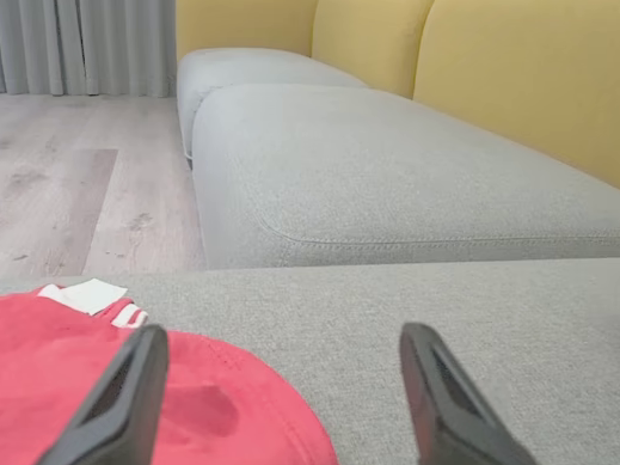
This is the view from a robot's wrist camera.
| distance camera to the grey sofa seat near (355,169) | 30.6 in |
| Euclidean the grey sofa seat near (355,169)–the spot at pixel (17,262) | 34.9 in |
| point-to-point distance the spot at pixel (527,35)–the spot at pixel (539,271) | 34.1 in |
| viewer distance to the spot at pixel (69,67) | 136.3 in |
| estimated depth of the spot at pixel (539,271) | 17.9 in |
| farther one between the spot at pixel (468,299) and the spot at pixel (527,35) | The spot at pixel (527,35) |
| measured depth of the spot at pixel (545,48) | 44.3 in |
